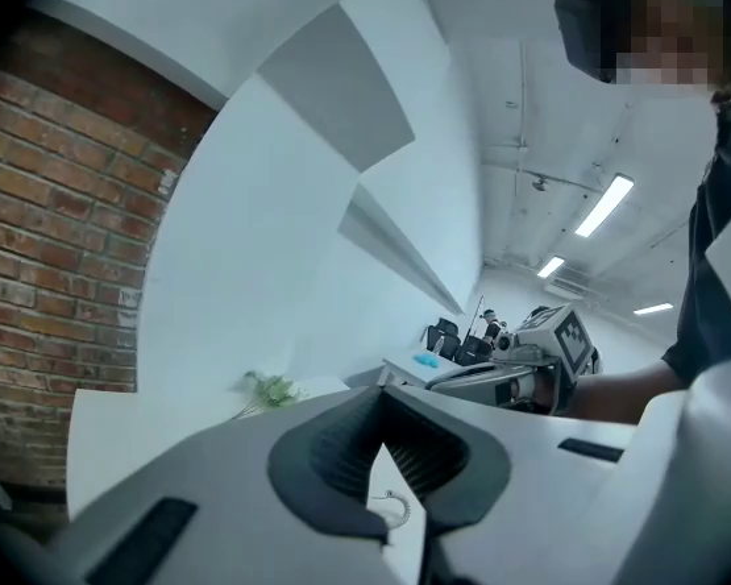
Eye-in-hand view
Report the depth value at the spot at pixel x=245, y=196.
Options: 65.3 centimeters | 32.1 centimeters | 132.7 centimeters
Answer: 32.1 centimeters
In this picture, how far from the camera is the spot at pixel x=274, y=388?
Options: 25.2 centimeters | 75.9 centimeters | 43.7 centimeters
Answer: 43.7 centimeters
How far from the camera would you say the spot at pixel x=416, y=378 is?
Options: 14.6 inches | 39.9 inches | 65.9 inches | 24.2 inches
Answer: 39.9 inches
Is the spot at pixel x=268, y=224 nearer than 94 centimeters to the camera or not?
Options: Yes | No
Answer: Yes
